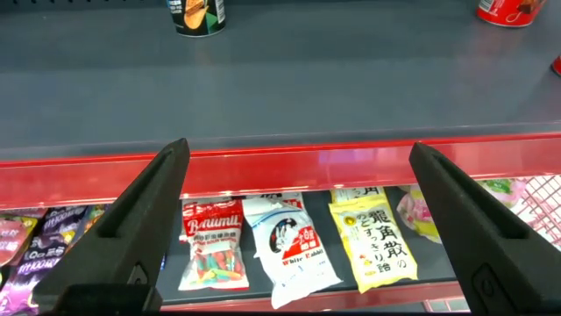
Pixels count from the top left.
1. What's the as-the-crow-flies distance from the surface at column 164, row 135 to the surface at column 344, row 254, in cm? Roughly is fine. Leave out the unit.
45
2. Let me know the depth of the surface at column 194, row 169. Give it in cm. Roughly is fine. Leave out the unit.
22
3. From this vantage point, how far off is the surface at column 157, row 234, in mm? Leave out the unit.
93
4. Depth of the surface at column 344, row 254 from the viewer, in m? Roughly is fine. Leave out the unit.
0.56
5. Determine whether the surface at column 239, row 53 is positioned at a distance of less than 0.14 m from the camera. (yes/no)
no
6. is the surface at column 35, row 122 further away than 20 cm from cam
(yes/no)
yes
